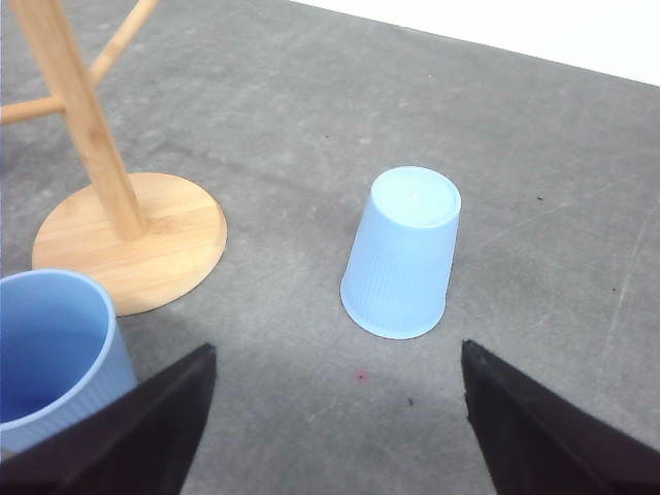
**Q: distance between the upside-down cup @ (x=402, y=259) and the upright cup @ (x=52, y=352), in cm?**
21.4

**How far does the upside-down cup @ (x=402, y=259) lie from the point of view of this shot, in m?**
0.294

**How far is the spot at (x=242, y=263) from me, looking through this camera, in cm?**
38.5

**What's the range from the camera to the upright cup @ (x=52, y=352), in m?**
0.272

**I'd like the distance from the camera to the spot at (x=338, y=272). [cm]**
38.5

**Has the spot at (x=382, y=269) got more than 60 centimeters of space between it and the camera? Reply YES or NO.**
NO

